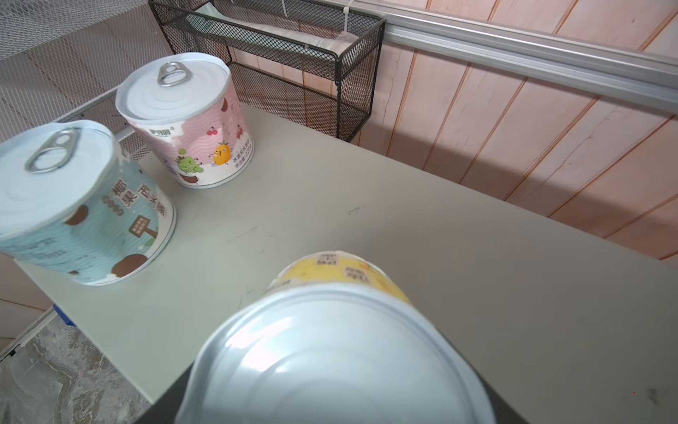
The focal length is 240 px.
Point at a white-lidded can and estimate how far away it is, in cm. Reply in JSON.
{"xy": [88, 217], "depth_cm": 11.9}
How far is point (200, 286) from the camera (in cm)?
15.0
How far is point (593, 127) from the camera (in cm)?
29.2
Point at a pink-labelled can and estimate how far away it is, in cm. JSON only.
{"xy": [177, 102], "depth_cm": 15.3}
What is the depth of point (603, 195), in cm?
33.2
